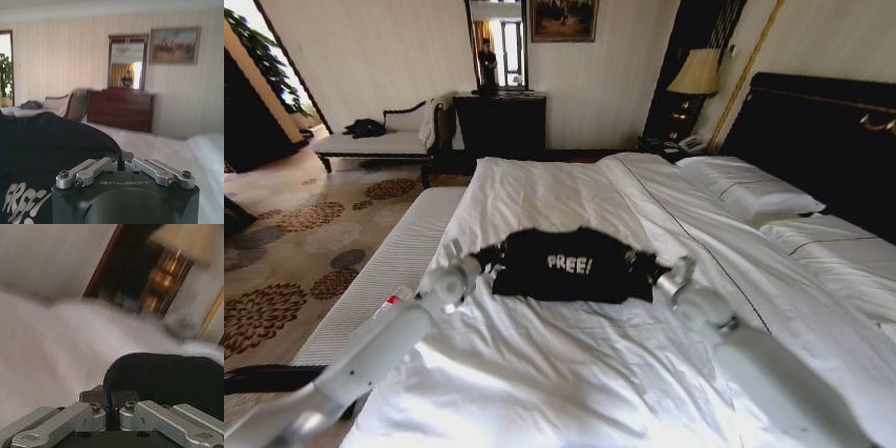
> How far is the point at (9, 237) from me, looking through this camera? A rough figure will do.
around 11 ft
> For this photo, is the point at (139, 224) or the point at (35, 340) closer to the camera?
the point at (35, 340)
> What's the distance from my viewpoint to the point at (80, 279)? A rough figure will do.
around 12 ft
